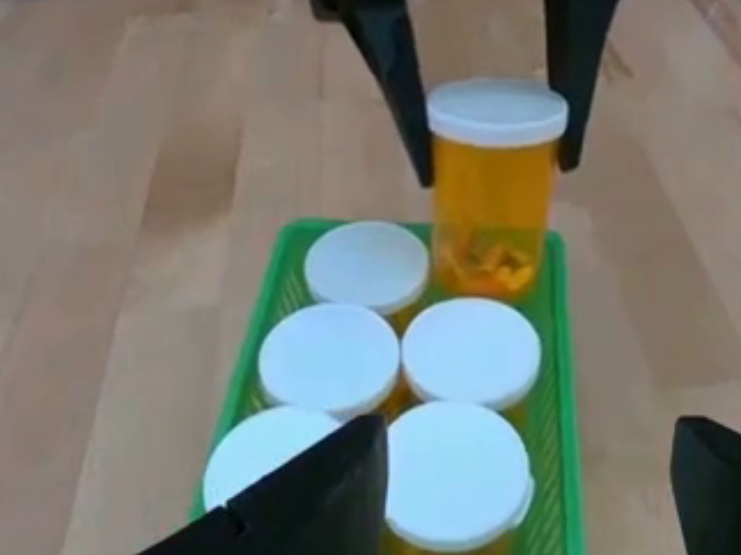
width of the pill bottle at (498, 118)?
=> I'd say 4 centimeters.
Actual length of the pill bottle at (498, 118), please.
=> Estimated 7 centimeters.
